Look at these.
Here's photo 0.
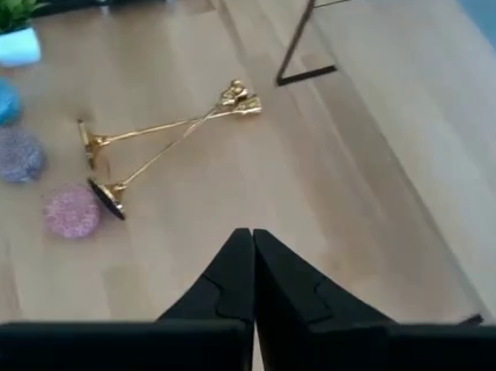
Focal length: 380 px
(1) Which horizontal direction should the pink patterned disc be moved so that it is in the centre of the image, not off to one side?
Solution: right
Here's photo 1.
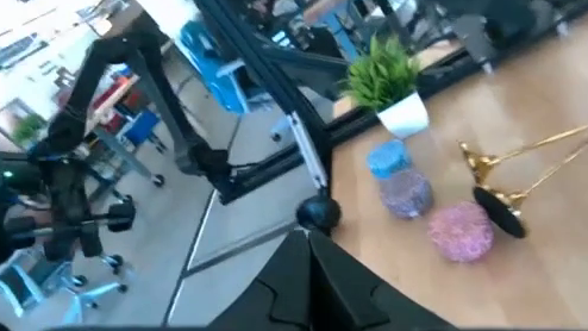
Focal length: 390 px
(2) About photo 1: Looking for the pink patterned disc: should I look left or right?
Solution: right
